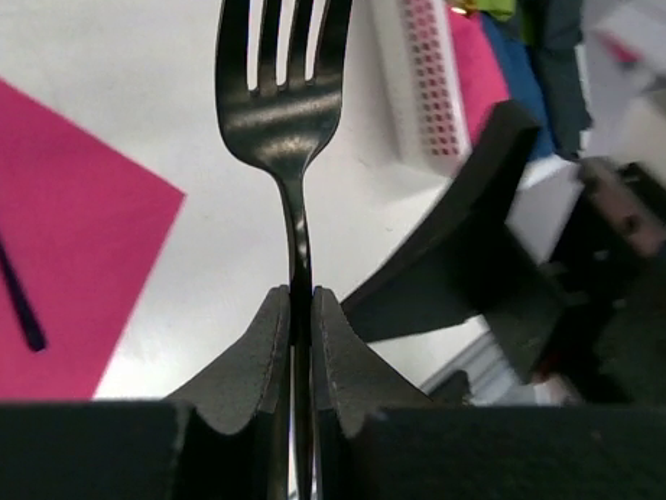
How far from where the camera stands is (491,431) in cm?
3.4

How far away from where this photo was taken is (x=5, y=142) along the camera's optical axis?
13.04 inches

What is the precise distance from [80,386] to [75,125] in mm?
173

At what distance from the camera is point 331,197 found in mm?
526

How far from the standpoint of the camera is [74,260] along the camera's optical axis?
0.364 metres

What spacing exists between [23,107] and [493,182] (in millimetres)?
289

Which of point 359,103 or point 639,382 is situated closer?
point 639,382

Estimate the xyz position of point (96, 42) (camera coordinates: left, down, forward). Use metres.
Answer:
(0.158, -0.138, 0.367)

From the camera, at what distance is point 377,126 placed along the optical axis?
56.6 cm

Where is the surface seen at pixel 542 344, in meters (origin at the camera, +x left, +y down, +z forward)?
(-0.077, 0.035, 0.214)

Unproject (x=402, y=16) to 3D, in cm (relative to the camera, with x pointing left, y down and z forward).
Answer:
(-6.3, -21.1, 50.8)

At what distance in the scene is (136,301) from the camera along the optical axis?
1.299ft

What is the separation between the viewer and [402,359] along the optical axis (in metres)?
0.613

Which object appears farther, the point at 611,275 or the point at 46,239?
the point at 46,239

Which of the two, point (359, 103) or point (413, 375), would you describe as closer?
point (359, 103)

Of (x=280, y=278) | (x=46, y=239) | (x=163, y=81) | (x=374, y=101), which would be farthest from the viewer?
(x=374, y=101)

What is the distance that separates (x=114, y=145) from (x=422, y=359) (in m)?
0.408

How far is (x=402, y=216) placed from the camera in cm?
60.0

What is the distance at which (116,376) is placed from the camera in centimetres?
38.9

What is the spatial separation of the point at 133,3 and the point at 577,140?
464 millimetres

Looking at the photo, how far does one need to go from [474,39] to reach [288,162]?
16.00 inches

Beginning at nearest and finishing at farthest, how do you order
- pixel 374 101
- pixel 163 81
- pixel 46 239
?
pixel 46 239, pixel 163 81, pixel 374 101

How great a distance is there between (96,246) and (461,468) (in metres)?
0.380
